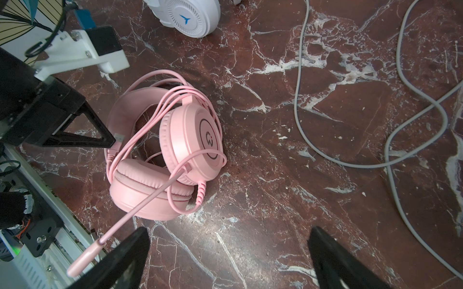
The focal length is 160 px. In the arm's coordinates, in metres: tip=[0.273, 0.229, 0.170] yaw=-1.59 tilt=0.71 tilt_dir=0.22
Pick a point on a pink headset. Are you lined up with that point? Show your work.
Pink headset: pixel (198, 152)
Where the gripper would land if lowered straight down: (246, 200)
Offset right in the image ≈ -0.043 m
Offset up in the image ≈ 0.056 m
Image right, in the arm's axes = (cos(yaw), sin(yaw)) = (cos(-1.59), sin(-1.59)) = (-0.019, -1.000)
Image up, in the arm's axes = (-sin(yaw), cos(yaw)) = (1.000, -0.019)
Move = offset right * image right + offset up * image up = -0.043 * (-0.019, -1.000) + 0.056 * (1.000, -0.019) = (0.057, 0.042) m
Target = tip + move = (0.273, 0.229) + (0.057, 0.042) = (0.330, 0.271) m
Length of the move = sqrt(0.057^2 + 0.042^2) = 0.071 m
Lined up (within 0.02 m)? 0.071 >= 0.02, so no
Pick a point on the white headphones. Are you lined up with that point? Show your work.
White headphones: pixel (193, 16)
Where the gripper would land if lowered straight down: (246, 200)
Offset right in the image ≈ -0.070 m
Offset up in the image ≈ 0.264 m
Image right, in the arm's axes = (cos(yaw), sin(yaw)) = (cos(-1.59), sin(-1.59)) = (-0.019, -1.000)
Image up, in the arm's axes = (-sin(yaw), cos(yaw)) = (1.000, -0.019)
Move = offset right * image right + offset up * image up = -0.070 * (-0.019, -1.000) + 0.264 * (1.000, -0.019) = (0.265, 0.065) m
Target = tip + move = (0.273, 0.229) + (0.265, 0.065) = (0.538, 0.294) m
Length of the move = sqrt(0.265^2 + 0.065^2) = 0.273 m
Lined up (within 0.02 m)? 0.273 >= 0.02, so no
